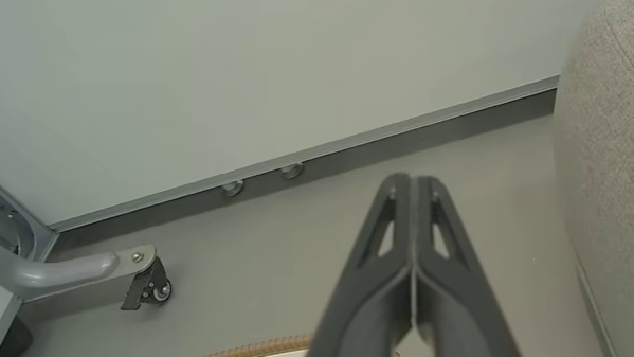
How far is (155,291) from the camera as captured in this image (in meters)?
0.76

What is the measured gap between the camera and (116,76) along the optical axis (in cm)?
69.1

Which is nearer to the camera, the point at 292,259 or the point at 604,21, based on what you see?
the point at 604,21

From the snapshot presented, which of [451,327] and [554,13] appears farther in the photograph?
[554,13]

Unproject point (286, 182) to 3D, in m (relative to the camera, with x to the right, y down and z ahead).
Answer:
(-0.047, 0.006, 0.854)

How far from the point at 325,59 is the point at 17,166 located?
48.1 centimetres

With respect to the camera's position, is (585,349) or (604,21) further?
(585,349)

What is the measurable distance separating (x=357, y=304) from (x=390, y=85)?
625mm

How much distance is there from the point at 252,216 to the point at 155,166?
0.16 metres

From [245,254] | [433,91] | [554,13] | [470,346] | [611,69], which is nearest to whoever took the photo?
[470,346]

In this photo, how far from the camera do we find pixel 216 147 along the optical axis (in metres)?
0.76

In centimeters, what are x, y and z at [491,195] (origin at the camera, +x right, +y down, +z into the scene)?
(22.9, 2.3, 65.6)

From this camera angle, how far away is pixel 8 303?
2.543ft

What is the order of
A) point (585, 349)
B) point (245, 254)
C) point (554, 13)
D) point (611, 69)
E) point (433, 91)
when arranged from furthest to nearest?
point (245, 254)
point (433, 91)
point (554, 13)
point (585, 349)
point (611, 69)

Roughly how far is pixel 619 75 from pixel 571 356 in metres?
0.32

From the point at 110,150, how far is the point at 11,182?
0.569 feet

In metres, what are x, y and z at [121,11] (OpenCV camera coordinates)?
(-0.226, -0.196, 0.628)

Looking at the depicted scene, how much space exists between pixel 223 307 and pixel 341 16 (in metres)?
0.41

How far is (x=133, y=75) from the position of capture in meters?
0.69

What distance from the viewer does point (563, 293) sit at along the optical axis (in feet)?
1.73

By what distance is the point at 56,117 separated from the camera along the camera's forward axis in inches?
29.12

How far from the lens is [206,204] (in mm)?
897

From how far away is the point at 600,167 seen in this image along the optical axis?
0.29m
